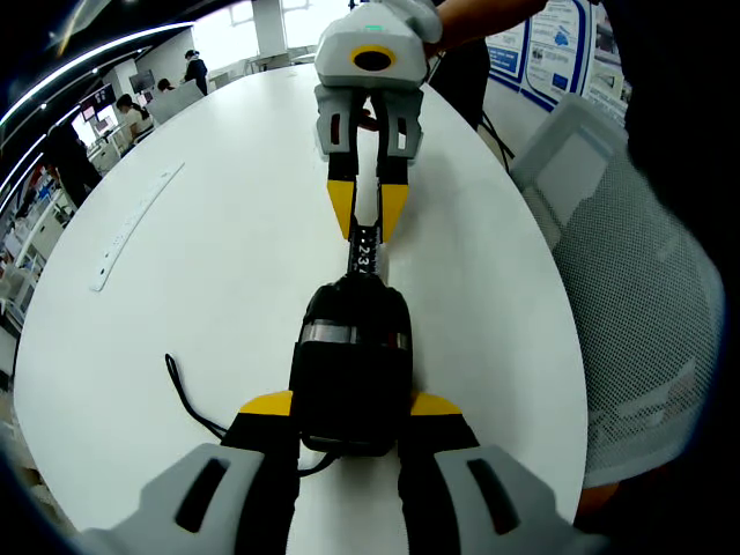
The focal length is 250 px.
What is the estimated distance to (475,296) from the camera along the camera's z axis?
18.8 centimetres

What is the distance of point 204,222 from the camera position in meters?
0.243

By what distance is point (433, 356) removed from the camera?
163mm

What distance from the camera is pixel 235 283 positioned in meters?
0.196

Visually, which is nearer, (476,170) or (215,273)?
(215,273)

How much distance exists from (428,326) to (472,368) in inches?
1.82

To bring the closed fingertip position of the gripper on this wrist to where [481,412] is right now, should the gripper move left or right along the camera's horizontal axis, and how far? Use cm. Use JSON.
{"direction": "right", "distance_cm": 8.1}

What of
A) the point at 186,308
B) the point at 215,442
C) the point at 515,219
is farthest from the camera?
the point at 515,219

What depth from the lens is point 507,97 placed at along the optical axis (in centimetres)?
164.9

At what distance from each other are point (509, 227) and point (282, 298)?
0.245 metres

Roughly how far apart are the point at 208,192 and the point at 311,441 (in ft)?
1.088

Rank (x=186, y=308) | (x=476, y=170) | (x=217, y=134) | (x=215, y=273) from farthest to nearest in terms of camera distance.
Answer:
(x=217, y=134), (x=476, y=170), (x=215, y=273), (x=186, y=308)

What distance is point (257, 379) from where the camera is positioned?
0.153 m

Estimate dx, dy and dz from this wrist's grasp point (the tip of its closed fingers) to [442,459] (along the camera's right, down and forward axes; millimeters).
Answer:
(21, -5, -59)

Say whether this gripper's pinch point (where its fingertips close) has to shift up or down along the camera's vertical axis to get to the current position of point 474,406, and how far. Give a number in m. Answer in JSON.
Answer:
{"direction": "down", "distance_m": 0.029}

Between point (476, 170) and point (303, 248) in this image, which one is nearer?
point (303, 248)

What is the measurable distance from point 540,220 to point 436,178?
175 millimetres

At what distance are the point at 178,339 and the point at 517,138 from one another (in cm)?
271.5

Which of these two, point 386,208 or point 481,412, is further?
point 386,208

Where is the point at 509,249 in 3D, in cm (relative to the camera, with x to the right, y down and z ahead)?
(15.2, -3.3, 21.7)

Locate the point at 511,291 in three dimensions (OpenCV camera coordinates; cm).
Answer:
(13.5, 1.0, 19.0)

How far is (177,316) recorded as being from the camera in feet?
0.583

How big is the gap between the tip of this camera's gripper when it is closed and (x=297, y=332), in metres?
0.079

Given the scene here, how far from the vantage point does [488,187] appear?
0.273 meters

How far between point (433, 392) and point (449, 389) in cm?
1.2

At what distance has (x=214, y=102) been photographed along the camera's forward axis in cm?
69.2

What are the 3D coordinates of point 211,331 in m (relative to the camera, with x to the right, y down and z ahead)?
(-0.123, 0.041, 0.172)
